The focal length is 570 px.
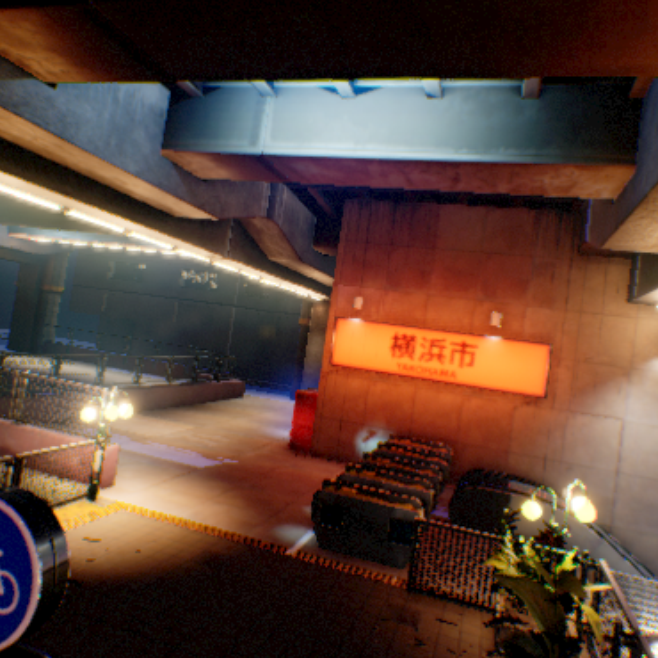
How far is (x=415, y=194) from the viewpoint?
19089 mm

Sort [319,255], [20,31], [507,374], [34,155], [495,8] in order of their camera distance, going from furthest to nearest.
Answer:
[319,255] → [507,374] → [34,155] → [20,31] → [495,8]

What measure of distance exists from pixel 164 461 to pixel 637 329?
13972mm

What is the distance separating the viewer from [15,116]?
8976 mm

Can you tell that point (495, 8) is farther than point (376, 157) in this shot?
No

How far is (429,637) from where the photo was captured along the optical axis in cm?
819

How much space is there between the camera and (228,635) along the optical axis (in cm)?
741

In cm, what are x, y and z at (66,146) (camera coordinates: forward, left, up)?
(1035, 491, 342)

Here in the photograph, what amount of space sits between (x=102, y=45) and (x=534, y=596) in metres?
8.67

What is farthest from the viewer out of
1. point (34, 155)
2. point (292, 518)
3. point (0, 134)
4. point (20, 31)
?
point (292, 518)

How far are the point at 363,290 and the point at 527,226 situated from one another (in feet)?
18.1

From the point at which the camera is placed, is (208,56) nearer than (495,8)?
No

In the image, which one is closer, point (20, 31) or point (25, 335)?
point (20, 31)

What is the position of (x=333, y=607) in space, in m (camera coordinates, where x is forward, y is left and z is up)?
(8.64, -0.05, -4.13)

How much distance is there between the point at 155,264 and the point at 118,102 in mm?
40346

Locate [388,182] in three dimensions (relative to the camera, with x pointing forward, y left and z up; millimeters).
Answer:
(12868, -1332, 3358)

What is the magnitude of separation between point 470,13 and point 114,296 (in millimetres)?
49818

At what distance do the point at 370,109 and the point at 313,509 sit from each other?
8.09 meters

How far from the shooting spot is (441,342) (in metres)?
18.1

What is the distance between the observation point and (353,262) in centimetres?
1930

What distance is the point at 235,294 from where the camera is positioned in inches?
1871

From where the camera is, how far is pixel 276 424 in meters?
24.6

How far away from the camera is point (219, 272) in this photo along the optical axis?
4817 centimetres
